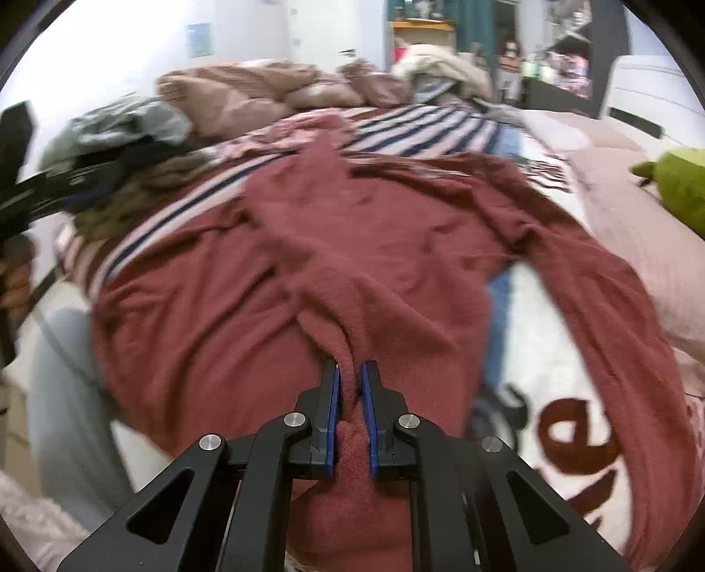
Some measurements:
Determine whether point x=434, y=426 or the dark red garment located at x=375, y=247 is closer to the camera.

point x=434, y=426

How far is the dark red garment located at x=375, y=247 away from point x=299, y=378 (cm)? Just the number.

12.4

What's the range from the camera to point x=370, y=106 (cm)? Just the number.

90.1

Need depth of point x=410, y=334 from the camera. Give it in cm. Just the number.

14.6

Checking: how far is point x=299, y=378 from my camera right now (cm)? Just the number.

15.1

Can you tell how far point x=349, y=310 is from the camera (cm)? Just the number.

15.0

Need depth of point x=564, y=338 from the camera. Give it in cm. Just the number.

15.4

